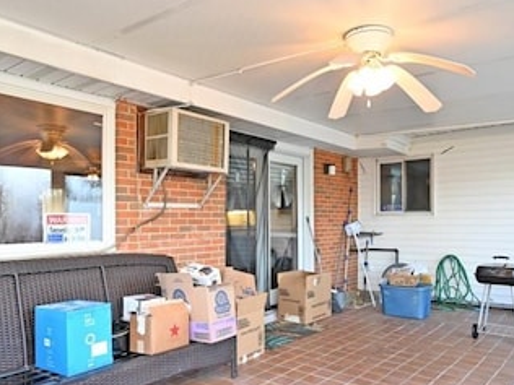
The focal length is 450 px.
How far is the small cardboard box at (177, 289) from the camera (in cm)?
336.3
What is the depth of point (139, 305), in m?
3.17
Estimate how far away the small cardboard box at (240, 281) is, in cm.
400.8
